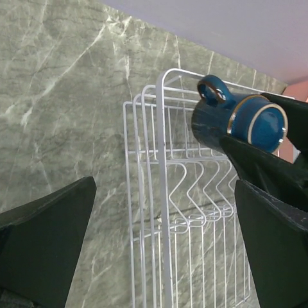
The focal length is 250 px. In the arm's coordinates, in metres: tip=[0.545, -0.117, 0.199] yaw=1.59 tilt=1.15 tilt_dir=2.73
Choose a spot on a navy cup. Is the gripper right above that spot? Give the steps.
Navy cup: pixel (236, 122)
Going straight down, the gripper lands at: (61, 180)
Offset right in the picture ~ 0.092 m
Offset up in the picture ~ 0.055 m
Picture right, in the arm's axes = (cos(yaw), sin(yaw)) = (cos(1.59), sin(1.59)) = (-0.019, 1.000)
Picture up, in the arm's axes = (-sin(yaw), cos(yaw)) = (-1.000, -0.019)
Move = offset right * picture right + offset up * picture up = 0.092 * (-0.019, 1.000) + 0.055 * (-1.000, -0.019) = (-0.057, 0.091) m
Goal = tip + move = (0.545, -0.117) + (-0.057, 0.091) = (0.488, -0.026) m
Distance to move = sqrt((-0.057)**2 + 0.091**2) = 0.107 m
Lined up (within 0.02 m)? 0.107 >= 0.02, so no
